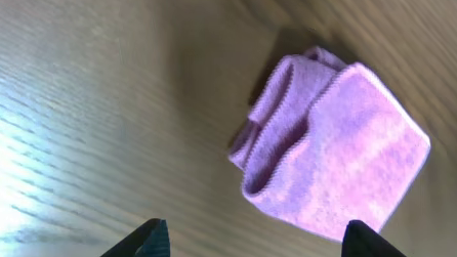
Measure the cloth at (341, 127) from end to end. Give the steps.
Actual size ≈ 11.7 cm
Opposite edges: (287, 221), (373, 73)
Size in the image = √((373 − 287)² + (221 − 73)²) = 171 px
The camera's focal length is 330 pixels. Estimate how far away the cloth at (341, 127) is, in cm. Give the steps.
Depth = focal length × actual size ÷ size in the image = 330 × 11.7 ÷ 171 = 22.6 cm
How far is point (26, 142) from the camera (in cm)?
19.0
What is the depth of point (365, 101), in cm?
22.9
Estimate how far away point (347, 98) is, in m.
0.227
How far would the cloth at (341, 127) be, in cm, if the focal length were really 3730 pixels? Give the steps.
Depth = focal length × actual size ÷ size in the image = 3730 × 11.7 ÷ 171 = 255.2 cm
